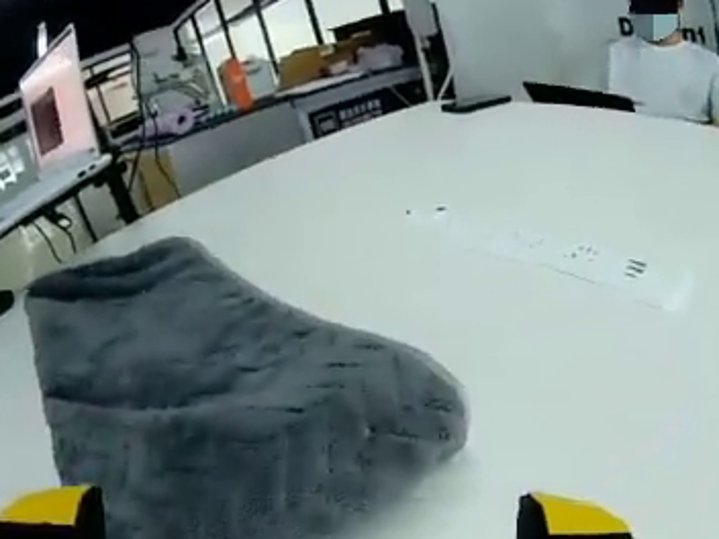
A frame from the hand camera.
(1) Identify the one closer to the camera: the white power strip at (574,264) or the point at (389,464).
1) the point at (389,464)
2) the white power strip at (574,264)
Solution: 1
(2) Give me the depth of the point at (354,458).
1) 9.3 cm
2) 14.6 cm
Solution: 2
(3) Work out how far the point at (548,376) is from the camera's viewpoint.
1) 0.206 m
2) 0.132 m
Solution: 1
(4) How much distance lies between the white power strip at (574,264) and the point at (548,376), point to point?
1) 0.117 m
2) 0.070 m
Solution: 1
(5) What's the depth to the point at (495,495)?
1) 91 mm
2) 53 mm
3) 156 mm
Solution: 3
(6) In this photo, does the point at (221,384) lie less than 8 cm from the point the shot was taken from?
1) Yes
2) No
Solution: 2
